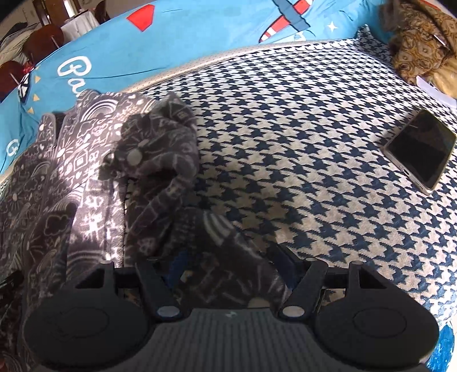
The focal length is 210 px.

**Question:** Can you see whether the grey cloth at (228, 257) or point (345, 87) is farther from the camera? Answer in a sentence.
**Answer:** Point (345, 87) is further away.

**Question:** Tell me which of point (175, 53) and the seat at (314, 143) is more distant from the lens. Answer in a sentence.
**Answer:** I'd go with point (175, 53).

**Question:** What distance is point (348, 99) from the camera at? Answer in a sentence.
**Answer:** That's 243 mm.

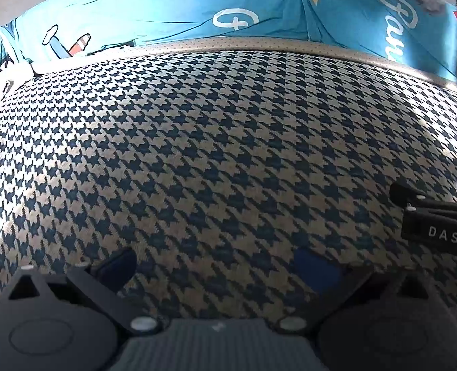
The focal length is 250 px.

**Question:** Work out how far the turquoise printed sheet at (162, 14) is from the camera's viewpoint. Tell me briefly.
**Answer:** About 311 mm from the camera.

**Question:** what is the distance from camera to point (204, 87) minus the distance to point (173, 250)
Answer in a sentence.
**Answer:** Depth difference is 93 mm.

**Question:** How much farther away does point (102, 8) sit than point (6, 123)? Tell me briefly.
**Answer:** About 69 mm further away.

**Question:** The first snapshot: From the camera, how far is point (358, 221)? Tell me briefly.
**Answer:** Maybe 161 mm.

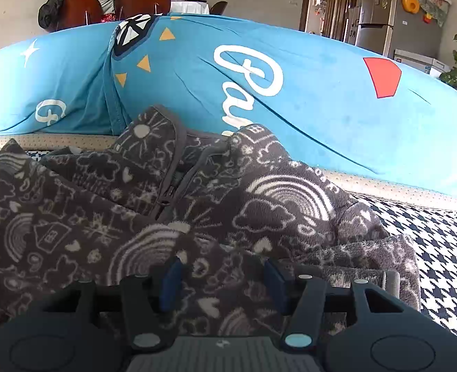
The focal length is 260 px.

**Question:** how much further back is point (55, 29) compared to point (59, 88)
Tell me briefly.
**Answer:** About 849 mm further away.

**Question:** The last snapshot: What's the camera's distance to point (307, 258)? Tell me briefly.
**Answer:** Roughly 169 mm from the viewpoint.

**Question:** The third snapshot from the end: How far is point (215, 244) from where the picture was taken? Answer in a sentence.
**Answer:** Point (215, 244) sits about 170 mm away.

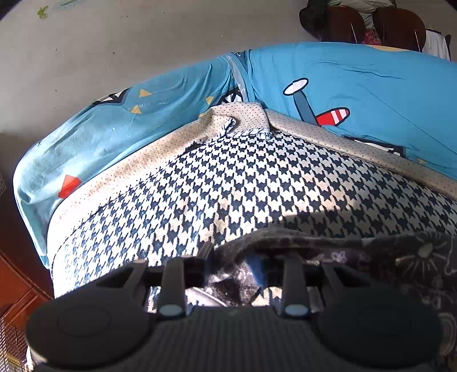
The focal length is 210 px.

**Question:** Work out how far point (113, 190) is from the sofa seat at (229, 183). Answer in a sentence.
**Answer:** That's roughly 223 mm.

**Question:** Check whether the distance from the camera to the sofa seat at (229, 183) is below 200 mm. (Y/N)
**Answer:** N

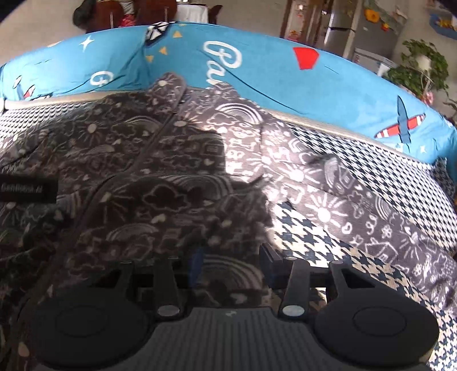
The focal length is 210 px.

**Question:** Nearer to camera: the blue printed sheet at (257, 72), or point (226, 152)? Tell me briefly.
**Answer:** Looks like point (226, 152).

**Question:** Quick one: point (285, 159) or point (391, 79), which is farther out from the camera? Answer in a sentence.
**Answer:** That's point (391, 79).

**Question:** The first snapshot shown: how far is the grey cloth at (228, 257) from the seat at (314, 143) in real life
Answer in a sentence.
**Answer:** The distance is about 151 mm.

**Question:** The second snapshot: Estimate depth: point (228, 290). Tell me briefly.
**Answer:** Depth: 109 mm.

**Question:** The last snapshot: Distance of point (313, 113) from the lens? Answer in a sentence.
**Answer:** It's 413 mm away.

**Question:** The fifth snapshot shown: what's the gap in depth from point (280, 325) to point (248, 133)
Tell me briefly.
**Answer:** Just about 258 mm.

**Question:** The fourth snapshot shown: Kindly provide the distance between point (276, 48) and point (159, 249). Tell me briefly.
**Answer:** Around 446 mm, point to point.

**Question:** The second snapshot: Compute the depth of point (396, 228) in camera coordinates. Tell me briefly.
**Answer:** Depth: 118 mm.

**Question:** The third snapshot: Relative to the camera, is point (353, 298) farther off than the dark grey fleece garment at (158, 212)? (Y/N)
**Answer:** N

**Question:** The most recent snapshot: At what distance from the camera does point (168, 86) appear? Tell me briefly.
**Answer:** Roughly 324 mm.

